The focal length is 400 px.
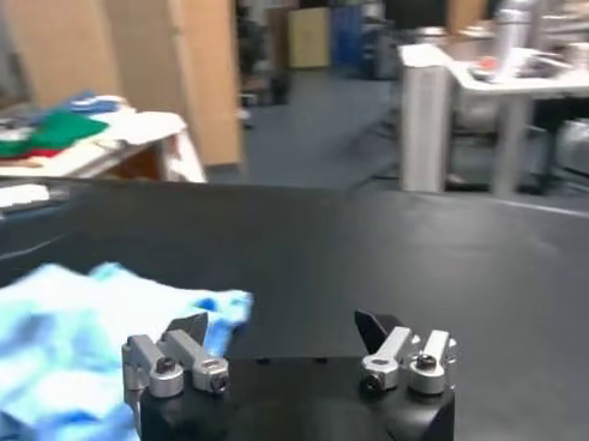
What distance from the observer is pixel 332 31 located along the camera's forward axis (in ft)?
23.026

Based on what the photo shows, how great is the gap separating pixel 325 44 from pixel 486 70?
251.83 inches

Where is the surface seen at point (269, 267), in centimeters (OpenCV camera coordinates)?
(-3.1, 5.6, 46.9)

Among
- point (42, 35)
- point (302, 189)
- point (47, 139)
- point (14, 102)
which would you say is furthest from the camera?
point (14, 102)

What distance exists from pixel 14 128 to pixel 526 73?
1698mm

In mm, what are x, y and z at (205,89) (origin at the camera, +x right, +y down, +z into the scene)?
(-552, -808, 2409)

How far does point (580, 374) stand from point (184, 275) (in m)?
0.386

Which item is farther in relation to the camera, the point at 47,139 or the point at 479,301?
the point at 47,139

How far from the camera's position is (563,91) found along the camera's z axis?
3.770ft

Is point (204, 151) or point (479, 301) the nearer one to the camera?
point (479, 301)

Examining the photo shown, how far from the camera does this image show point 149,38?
7.058 ft

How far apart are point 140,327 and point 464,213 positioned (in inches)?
16.87

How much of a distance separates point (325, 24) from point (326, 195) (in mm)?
7203

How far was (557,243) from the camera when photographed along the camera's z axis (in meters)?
0.472

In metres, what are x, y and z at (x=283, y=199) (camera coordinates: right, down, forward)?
(-0.019, -0.033, 0.629)

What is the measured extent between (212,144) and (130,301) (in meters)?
2.514

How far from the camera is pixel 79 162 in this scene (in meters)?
0.942

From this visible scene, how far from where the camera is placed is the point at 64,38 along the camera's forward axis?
2141 mm

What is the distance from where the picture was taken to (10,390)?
28.6 cm

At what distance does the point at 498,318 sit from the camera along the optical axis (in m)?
0.375

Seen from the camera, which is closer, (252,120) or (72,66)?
(72,66)

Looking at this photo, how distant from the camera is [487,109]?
10.297 ft

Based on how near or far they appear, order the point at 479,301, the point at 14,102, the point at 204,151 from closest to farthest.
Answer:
the point at 479,301, the point at 204,151, the point at 14,102
